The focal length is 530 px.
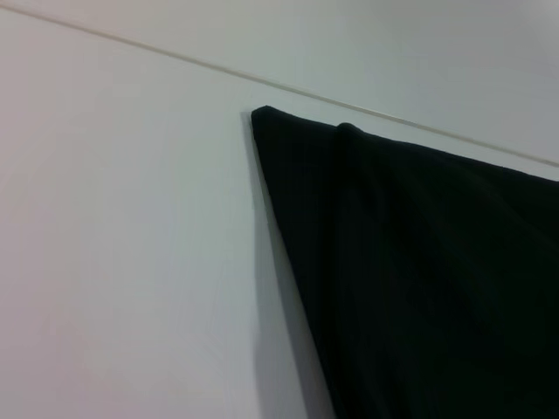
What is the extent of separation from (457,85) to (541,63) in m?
0.181

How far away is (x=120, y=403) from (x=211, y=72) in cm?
19.9

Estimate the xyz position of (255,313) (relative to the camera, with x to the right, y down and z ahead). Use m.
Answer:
(-0.008, 0.043, 0.225)

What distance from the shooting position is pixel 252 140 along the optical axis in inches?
11.52

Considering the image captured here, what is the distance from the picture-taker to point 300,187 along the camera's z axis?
0.280 meters

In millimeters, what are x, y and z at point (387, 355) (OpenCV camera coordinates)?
(50, 64, 237)

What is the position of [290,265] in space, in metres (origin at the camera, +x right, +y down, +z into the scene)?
(0.008, 0.025, 0.250)

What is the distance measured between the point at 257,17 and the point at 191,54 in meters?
0.081

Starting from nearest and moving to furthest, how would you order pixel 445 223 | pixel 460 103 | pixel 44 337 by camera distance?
pixel 44 337 < pixel 445 223 < pixel 460 103

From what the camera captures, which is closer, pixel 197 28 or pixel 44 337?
pixel 44 337

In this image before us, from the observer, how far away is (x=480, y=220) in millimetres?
327

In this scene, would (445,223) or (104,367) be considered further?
(445,223)

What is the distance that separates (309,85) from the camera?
348mm

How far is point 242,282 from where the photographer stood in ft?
0.761

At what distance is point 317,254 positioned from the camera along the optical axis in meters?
0.256

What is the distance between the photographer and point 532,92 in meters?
0.500

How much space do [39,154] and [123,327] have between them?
0.085m

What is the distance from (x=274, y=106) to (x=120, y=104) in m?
0.093

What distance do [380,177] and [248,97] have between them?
0.090m

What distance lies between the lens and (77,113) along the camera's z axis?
0.249 meters

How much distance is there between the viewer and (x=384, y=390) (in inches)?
8.92

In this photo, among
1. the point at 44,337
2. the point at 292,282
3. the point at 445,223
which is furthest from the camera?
the point at 445,223

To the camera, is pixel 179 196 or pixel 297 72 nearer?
pixel 179 196
